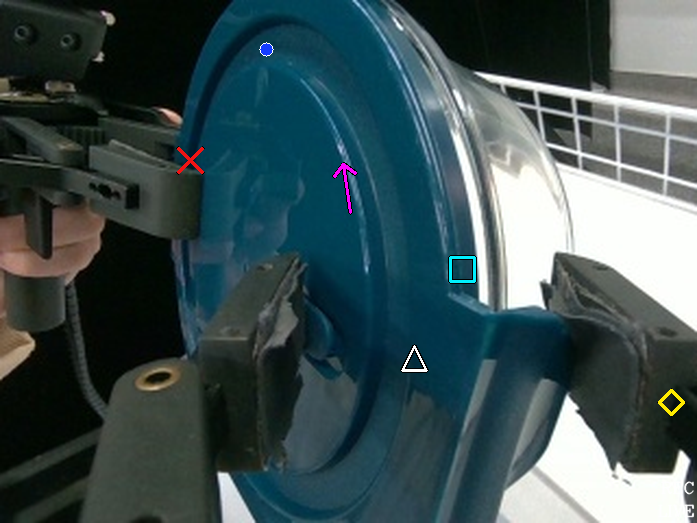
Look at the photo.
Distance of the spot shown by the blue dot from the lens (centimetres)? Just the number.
12.4
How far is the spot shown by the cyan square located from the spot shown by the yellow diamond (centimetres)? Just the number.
3.5
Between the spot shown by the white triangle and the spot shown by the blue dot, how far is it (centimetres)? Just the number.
8.9
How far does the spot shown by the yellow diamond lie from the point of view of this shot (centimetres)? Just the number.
6.3
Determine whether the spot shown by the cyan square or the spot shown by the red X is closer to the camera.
spot shown by the cyan square
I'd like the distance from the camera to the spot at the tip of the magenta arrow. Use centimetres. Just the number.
9.4
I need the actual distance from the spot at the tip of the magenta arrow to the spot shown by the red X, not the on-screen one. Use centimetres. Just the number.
12.6
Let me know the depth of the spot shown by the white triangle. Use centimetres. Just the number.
8.1
